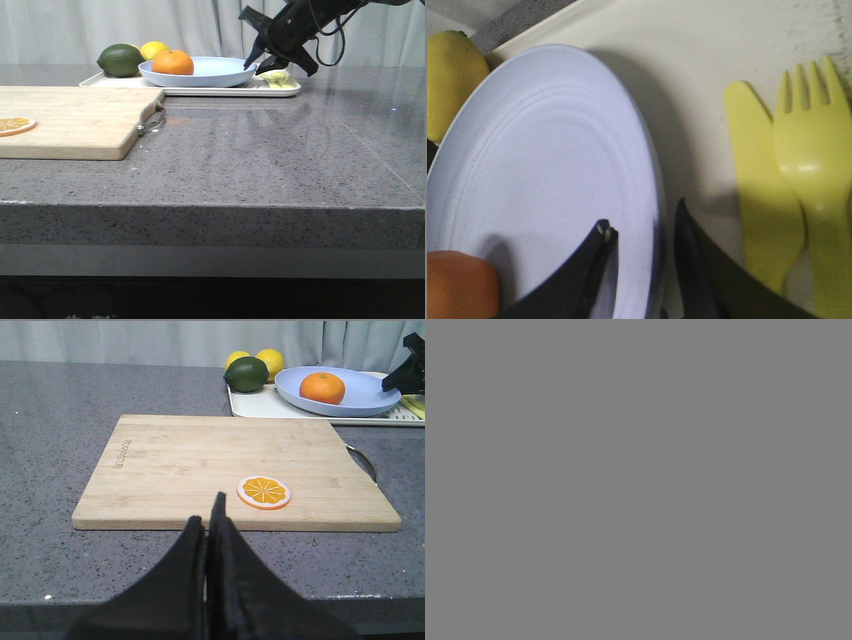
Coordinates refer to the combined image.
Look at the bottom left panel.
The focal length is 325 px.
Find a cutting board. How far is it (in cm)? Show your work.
Pixel: (232, 477)
Edge pixels: (94, 472), (367, 474)
Size in the image = √((367 − 94)² + (474 − 472)²) = 273 px
Physical size ≈ 32.5 cm
Distance from the camera = focal length × physical size / size in the image = 325 × 32.5 / 273 = 38.7 cm
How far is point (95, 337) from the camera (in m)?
0.750
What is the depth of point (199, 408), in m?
0.587
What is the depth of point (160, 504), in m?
0.336
